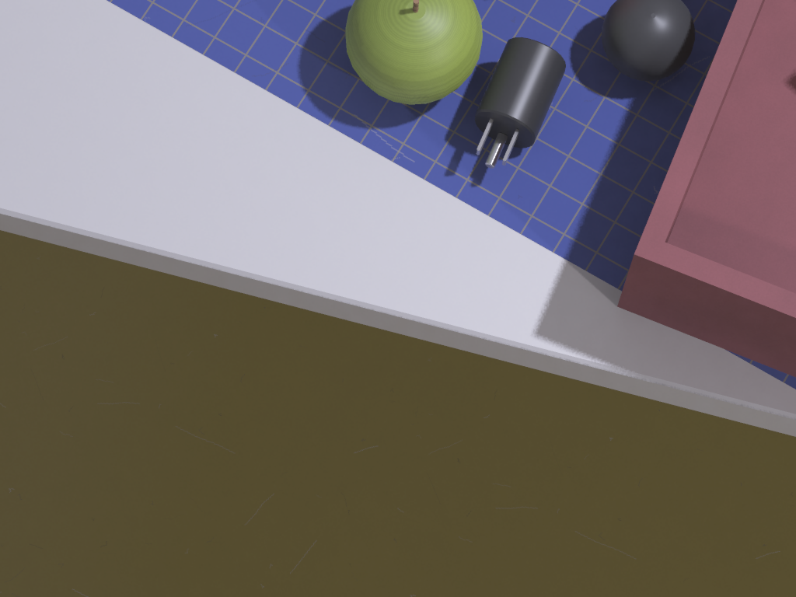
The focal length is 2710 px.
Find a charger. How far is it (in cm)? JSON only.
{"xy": [518, 96], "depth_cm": 122.0}
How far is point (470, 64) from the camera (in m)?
1.223
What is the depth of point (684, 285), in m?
1.167
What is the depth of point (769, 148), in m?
1.249
